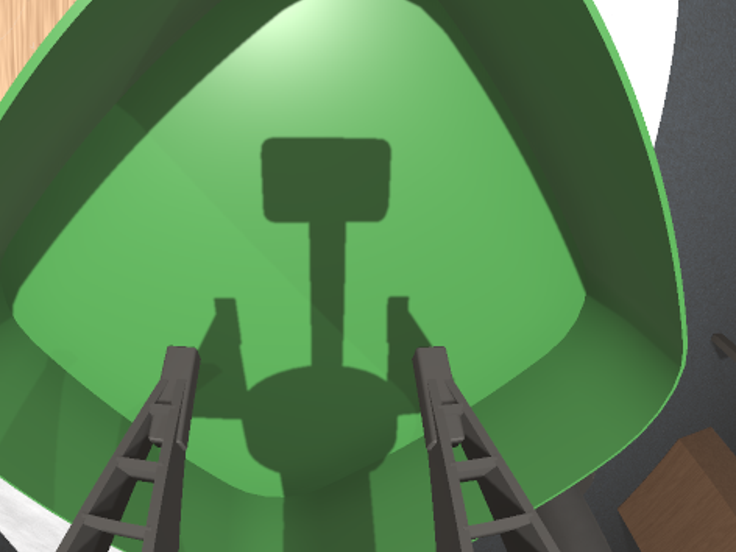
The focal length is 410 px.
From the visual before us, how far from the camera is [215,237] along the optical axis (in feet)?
0.540

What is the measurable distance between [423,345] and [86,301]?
0.173m

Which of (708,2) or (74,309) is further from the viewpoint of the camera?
(708,2)

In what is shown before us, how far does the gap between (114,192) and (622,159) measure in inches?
7.45

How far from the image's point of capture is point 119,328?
0.582ft

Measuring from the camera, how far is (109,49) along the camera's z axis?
81mm

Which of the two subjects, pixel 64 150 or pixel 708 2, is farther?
pixel 708 2

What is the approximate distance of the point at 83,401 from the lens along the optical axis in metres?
0.185

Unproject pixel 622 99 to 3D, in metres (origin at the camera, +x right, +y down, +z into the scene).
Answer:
(0.067, -0.043, 0.085)

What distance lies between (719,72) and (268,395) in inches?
56.01

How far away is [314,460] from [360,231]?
0.520 feet

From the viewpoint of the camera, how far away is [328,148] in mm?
155

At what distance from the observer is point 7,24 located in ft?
0.331

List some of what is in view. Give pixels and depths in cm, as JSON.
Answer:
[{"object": "bin", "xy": [309, 223], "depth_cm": 16.9}]

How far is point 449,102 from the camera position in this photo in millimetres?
154

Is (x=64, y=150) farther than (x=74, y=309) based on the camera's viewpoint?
No

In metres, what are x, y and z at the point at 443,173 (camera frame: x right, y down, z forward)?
(0.033, -0.043, 0.169)

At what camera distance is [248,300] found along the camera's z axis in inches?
7.14
